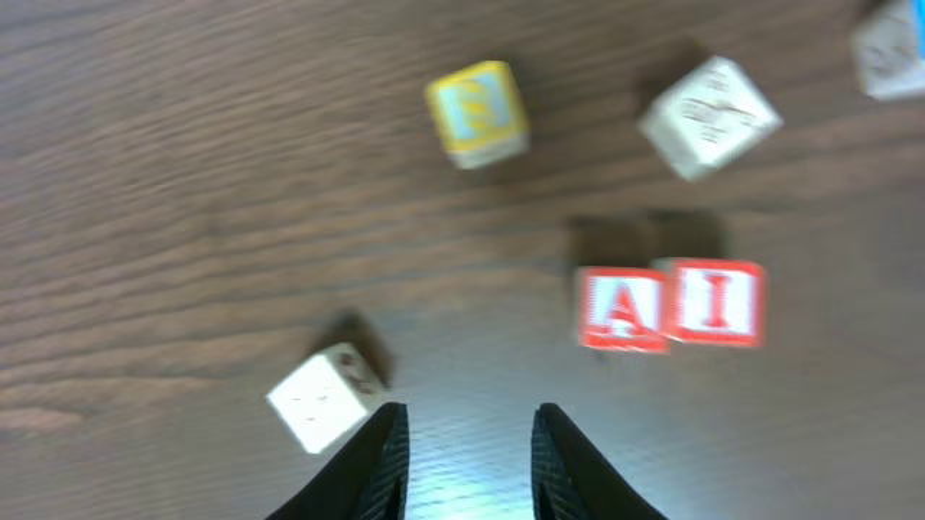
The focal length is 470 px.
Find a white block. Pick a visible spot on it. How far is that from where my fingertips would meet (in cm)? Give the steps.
Where the fingertips would meet: at (461, 426), depth ≈ 9.5 cm
White block: at (328, 395), depth ≈ 18.6 cm
Forward = object depth - fingertip depth = 18.6 - 9.5 = 9.1 cm
Right of the fingertips ≈ -5.4 cm
Down from the fingertips ≈ 2.0 cm
Total distance = √(forward² + right² + down²) = √(9.1² + (-5.4)² + 2.0²) = 10.8 cm
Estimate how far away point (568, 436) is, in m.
0.08
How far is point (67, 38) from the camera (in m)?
0.24
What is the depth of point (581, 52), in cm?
20.7
